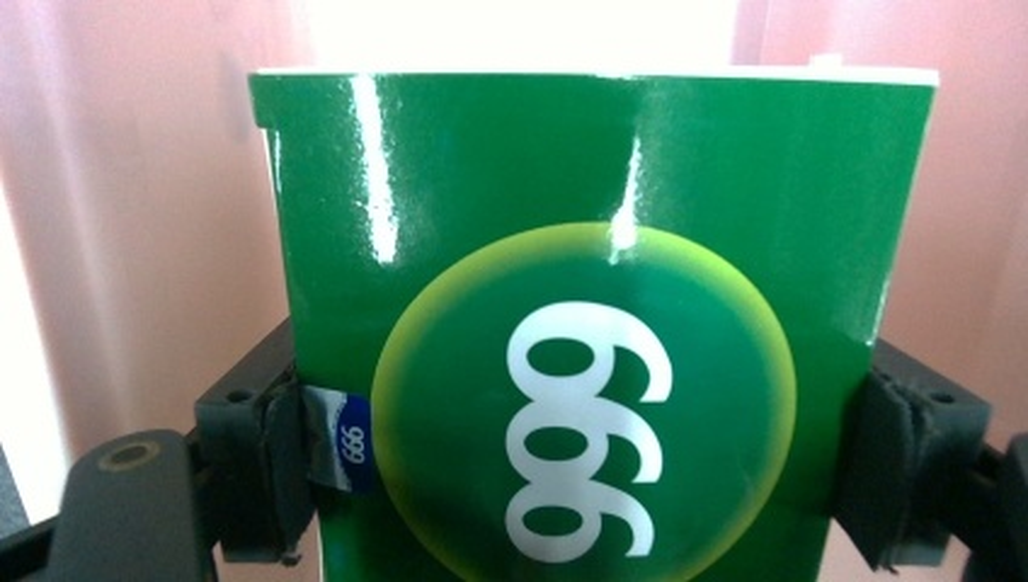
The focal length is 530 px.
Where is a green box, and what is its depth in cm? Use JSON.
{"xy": [592, 301], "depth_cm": 6.4}
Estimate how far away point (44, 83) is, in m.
0.161
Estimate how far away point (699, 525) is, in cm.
7.3
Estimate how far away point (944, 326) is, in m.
0.214
